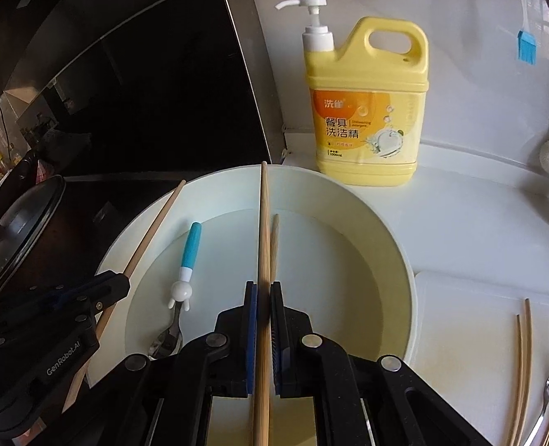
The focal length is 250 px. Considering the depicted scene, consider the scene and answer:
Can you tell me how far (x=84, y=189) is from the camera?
52.9 cm

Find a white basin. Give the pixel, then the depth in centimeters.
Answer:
(391, 248), 18.3 centimeters

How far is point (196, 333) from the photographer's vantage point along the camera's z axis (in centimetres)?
21.2

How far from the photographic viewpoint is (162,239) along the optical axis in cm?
28.3

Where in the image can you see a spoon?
(177, 302)

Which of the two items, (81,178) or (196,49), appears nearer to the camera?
(196,49)

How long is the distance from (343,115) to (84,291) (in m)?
0.287

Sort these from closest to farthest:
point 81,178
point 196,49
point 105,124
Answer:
point 196,49 → point 105,124 → point 81,178

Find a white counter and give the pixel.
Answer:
[466, 207]

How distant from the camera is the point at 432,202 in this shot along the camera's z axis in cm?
29.3

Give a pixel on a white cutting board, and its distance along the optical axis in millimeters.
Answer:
[466, 322], 177 millimeters

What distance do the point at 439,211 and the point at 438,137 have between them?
120 millimetres

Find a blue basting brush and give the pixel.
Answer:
(526, 44)

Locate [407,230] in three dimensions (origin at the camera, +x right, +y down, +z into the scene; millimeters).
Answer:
(158, 7, 272)

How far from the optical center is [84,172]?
56.5 centimetres

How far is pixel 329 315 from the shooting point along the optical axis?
20.7cm

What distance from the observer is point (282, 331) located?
0.263 feet

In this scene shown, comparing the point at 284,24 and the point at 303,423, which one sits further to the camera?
the point at 284,24

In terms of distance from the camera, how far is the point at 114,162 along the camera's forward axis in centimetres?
47.4

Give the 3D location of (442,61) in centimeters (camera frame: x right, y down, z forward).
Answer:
(22.0, -21.0, 22.5)

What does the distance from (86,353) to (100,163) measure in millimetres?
564

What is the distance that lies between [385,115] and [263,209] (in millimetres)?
184
